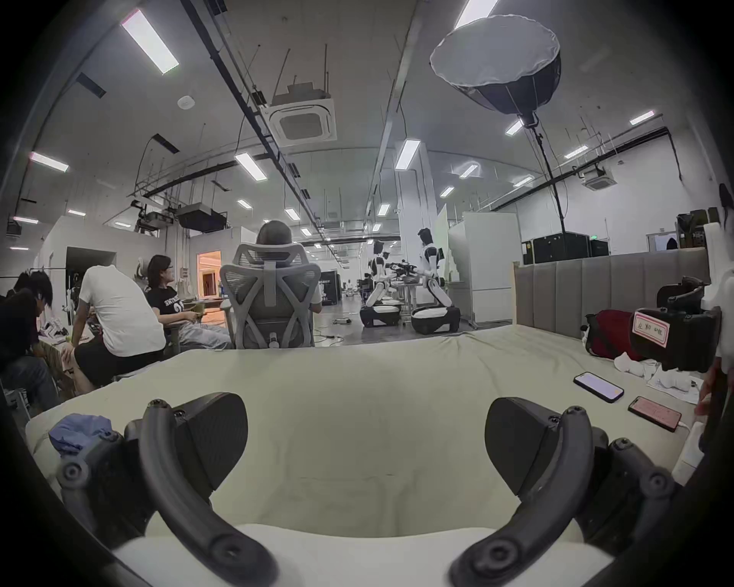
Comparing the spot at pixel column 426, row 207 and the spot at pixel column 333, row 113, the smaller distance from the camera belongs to the spot at pixel column 333, row 113.
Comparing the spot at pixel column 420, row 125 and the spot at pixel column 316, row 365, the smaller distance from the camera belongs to the spot at pixel column 316, row 365.
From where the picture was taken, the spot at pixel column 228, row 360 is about 33 inches away.
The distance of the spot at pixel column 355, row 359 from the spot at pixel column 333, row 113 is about 128 inches.
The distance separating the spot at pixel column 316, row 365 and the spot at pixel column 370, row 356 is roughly 9 inches.
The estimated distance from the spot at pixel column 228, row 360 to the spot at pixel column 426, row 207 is 238 inches.
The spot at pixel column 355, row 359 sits 34 inches from the camera.
